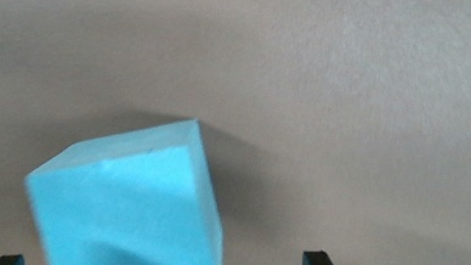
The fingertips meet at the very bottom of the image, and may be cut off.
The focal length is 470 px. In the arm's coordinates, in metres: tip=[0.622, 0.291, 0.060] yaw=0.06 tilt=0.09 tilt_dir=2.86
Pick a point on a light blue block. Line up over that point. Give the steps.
Light blue block: at (125, 210)
Where the gripper would land: (166, 259)
Error right in the picture ~ -0.014 m
Error up in the picture ~ 0.019 m
Picture right, in the arm's axes = (cos(yaw), sin(yaw)) = (cos(0.06), sin(0.06)) = (0.998, 0.060)
Picture up, in the arm's axes = (-sin(yaw), cos(yaw)) = (-0.060, 0.998)
Move = error right * picture right + error up * picture up = -0.014 * (0.998, 0.060) + 0.019 * (-0.060, 0.998) = (-0.015, 0.018) m
Goal = tip + move = (0.622, 0.291) + (-0.015, 0.018) = (0.607, 0.309) m
Length of the move = sqrt((-0.015)**2 + 0.018**2) = 0.023 m
Lined up before the move (within 0.02 m)? 0.023 >= 0.02, so no
